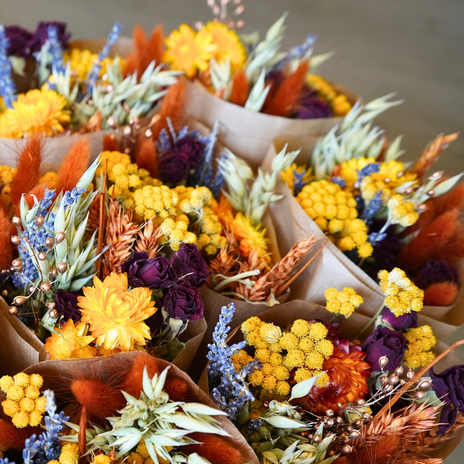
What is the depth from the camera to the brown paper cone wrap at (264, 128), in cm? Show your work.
Edge pixels: (186, 83), (340, 121)
True size across the view ≈ 11.0 cm
Size in the image = sqrt((340 - 186)^2 + (121 - 83)^2) = 159 px
Focal length ≈ 1390 px
Distance = focal length * true size / size in the image = 1390 * 11.0 / 159 = 96.2 cm
